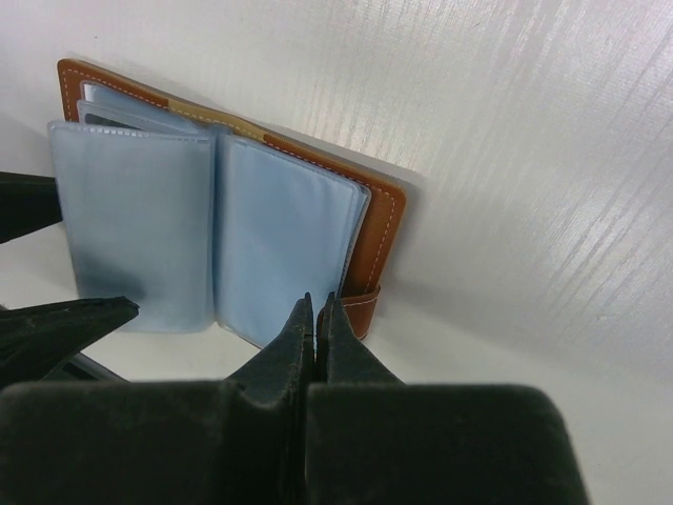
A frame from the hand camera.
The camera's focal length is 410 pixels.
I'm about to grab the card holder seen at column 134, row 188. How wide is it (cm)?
about 5.5 cm
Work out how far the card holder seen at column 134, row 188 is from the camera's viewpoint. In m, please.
about 0.151 m
